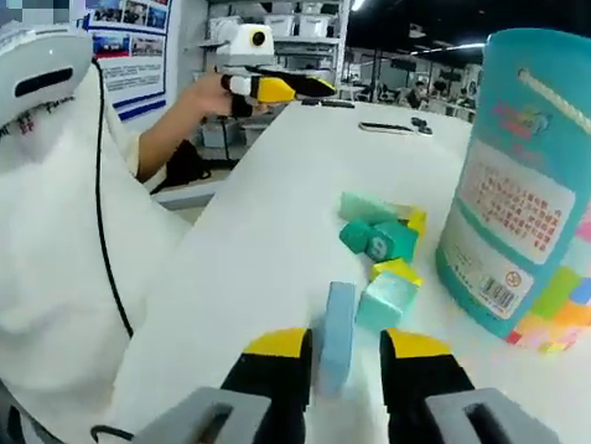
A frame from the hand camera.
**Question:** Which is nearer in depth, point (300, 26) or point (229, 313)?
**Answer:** point (229, 313)

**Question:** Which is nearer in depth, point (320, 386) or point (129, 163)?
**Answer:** point (320, 386)

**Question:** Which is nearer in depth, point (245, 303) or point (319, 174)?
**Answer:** point (245, 303)

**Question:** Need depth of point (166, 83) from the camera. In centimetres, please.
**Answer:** 184.3

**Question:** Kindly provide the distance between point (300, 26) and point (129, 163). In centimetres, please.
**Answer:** 229.0

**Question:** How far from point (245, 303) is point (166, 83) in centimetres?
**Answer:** 236.7

